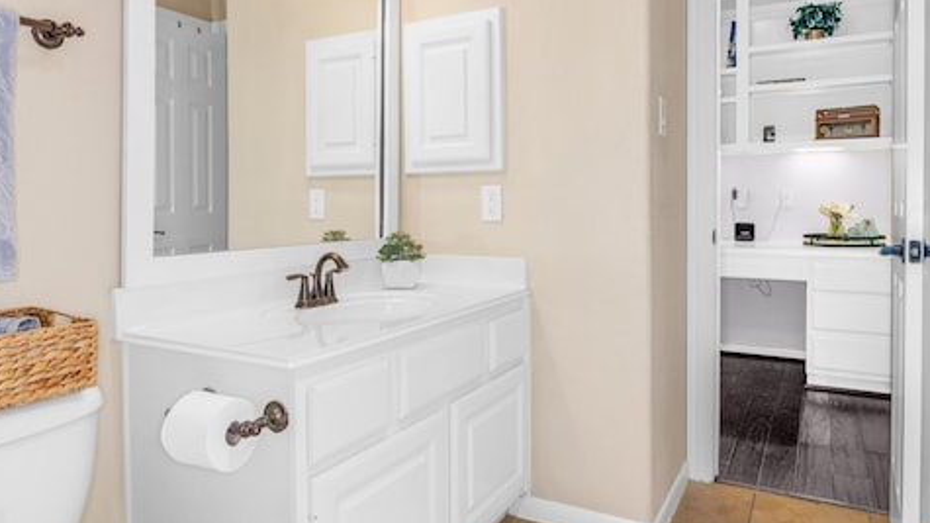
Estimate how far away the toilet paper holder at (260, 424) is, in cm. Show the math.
Opposite edges: (225, 433), (288, 414)
Actual size ~ 12.5 cm
Size in the image = sqrt((288 - 225)**2 + (433 - 414)**2) = 66 px
Focal length ~ 680 px
Distance from the camera = focal length * actual size / size in the image = 680 * 12.5 / 66 = 128.8 cm
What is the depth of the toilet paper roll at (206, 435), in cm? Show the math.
Opposite edges: (159, 437), (255, 437)
Actual size ~ 17.9 cm
Size in the image = 255 - 159 = 96 px
Distance from the camera = focal length * actual size / size in the image = 680 * 17.9 / 96 = 126.8 cm
